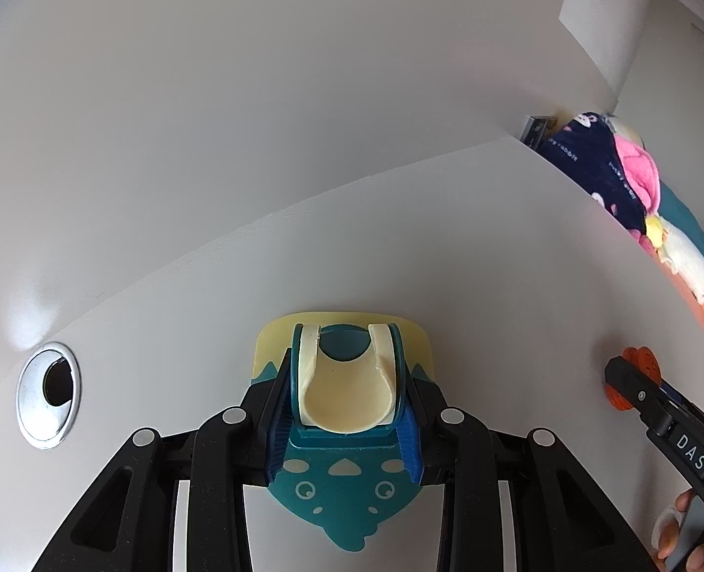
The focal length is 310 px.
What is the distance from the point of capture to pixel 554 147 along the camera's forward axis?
16.63 inches

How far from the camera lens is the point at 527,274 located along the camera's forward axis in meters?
0.20

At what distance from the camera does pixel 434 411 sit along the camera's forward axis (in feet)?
0.26

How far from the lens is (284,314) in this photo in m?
0.15

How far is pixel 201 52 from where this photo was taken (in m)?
0.09

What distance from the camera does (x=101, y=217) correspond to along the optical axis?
109 millimetres

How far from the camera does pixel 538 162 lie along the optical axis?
1.116 feet

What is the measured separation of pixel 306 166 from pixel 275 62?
78 mm

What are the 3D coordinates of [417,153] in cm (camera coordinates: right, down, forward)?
(6.2, -12.4, 26.1)

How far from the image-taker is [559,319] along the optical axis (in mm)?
181

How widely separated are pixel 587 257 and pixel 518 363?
0.17 meters

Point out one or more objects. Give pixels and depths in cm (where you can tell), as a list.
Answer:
- chrome cable grommet (48,396)
- small teal-and-cream dustpan (344,485): 9.8 cm

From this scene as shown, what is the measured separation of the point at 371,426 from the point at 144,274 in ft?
0.51

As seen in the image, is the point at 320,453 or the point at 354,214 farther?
the point at 354,214

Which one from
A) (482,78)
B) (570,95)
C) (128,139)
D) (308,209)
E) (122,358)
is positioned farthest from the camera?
(570,95)

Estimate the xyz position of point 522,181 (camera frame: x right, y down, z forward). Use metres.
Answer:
(0.191, -0.117, 0.289)

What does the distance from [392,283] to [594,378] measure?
0.530 ft

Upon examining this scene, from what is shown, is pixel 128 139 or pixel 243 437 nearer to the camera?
pixel 243 437
